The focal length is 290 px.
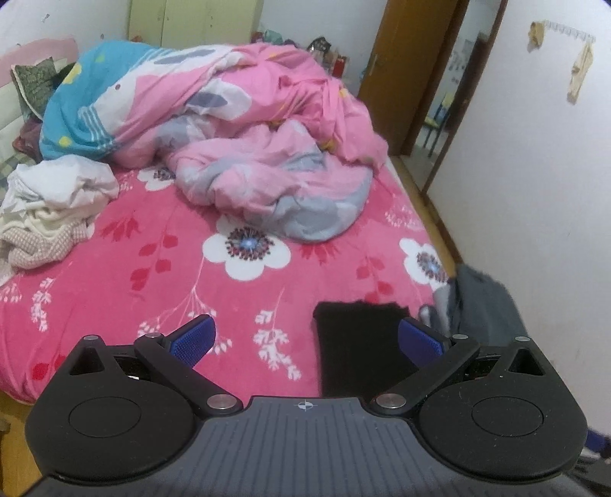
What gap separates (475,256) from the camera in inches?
59.93

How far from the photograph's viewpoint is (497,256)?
1.328 metres

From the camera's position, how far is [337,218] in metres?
0.842

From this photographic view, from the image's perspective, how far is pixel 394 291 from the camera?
0.761 metres

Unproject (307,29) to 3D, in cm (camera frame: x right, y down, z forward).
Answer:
(1.8, -186.6, 186.8)

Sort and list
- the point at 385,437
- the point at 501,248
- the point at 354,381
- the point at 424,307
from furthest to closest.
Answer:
the point at 501,248
the point at 424,307
the point at 354,381
the point at 385,437

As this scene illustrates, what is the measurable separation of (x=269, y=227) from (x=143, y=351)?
72.9 cm

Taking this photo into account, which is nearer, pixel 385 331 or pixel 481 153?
pixel 385 331

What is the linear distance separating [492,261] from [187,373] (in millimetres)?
1684

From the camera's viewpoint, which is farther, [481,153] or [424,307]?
[481,153]

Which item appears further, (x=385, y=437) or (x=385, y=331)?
(x=385, y=331)

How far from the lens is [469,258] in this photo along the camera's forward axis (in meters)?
1.569

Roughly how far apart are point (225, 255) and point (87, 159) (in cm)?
60.4

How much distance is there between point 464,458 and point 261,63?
1.232 meters

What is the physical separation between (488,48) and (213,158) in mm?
1934

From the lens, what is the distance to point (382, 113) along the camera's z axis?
89.21 inches

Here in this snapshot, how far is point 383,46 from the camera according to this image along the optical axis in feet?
5.672

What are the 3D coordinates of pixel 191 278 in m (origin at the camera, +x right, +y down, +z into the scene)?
(-0.280, 0.066, 0.658)

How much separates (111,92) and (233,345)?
868mm

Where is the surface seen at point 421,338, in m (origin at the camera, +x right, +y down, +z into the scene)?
(0.051, 0.038, 0.114)

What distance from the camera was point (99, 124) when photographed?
2.290 feet

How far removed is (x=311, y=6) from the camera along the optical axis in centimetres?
171.2

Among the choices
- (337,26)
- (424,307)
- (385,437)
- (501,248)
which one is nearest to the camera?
(385,437)
